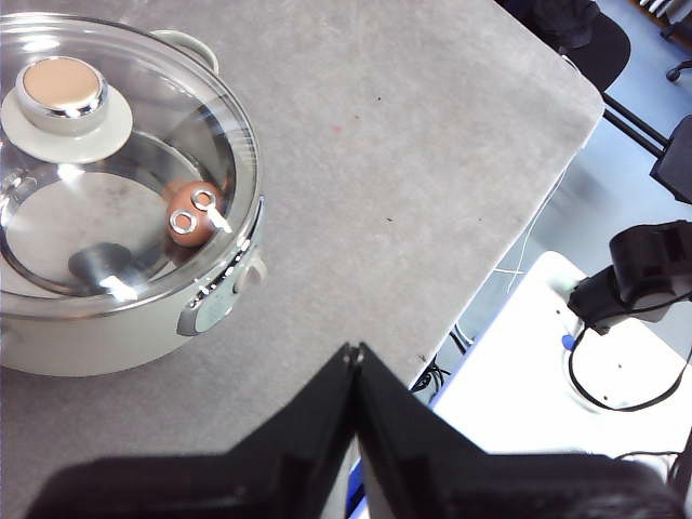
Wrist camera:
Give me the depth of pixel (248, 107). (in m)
0.57 m or so.
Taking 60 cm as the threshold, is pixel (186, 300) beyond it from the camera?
No.
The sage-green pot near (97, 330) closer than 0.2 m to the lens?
No.
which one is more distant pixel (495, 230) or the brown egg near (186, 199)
Pixel (495, 230) is more distant.
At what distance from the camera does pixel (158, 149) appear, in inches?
Approximately 17 in.
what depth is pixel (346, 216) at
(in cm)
The camera is 54 cm from pixel (346, 216).
